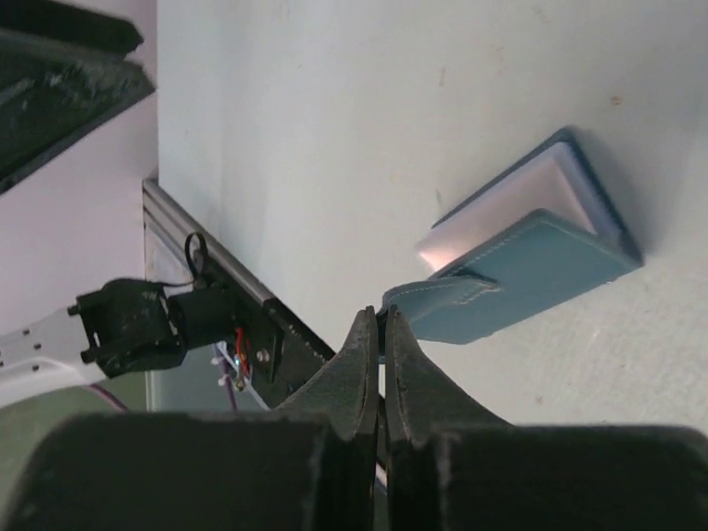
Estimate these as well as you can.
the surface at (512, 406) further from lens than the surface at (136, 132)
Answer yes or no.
no
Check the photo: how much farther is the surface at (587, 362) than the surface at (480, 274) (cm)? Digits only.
3.3
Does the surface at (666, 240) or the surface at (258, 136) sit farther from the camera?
surface at (258, 136)
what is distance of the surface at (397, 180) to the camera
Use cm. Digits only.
32.4
